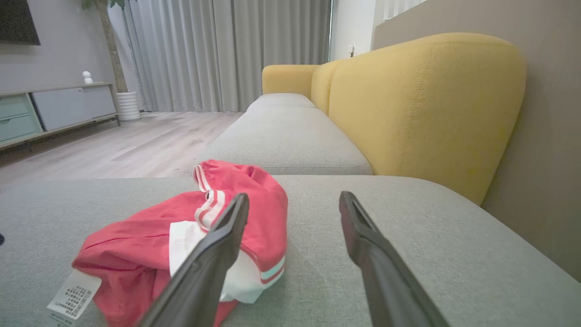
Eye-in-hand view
From the camera's viewpoint, the farther of pixel (379, 214) and pixel (64, 50) is pixel (64, 50).
As the crow flies, pixel (145, 15) to pixel (379, 214) is 4.30 metres.
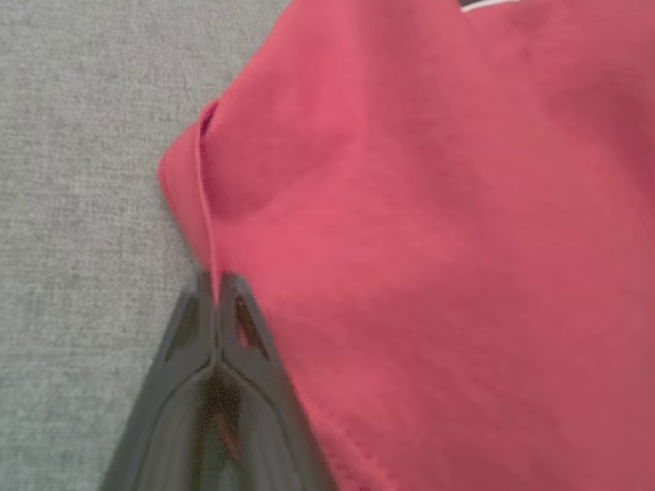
From the camera's viewpoint, the farther of pixel (218, 136) and pixel (272, 381) is pixel (218, 136).
As the crow flies, pixel (241, 13) to pixel (272, 381) is 0.16 metres.
